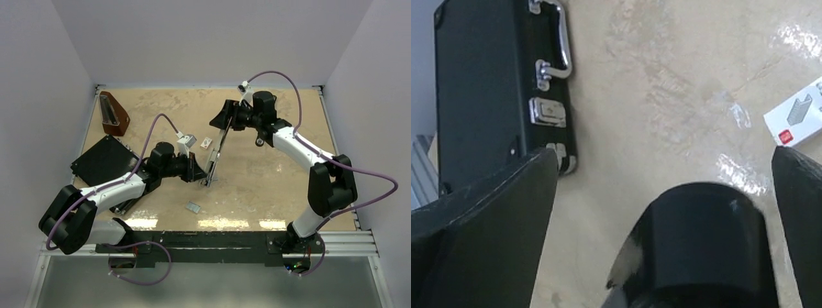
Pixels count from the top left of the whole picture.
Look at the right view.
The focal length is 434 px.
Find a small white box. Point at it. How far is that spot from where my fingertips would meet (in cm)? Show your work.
Where the fingertips would meet: at (663, 155), depth ≈ 14.9 cm
Small white box: at (809, 114), depth ≈ 28.8 cm
Ahead = object depth - fingertip depth = 28.8 - 14.9 = 13.9 cm
Right of the fingertips ≈ 9.6 cm
Down from the fingertips ≈ -1.1 cm
Total distance = √(ahead² + right² + down²) = √(13.9² + 9.6² + (-1.1)²) = 16.9 cm
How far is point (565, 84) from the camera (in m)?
0.482
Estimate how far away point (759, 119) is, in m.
0.328
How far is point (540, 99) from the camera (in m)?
0.438
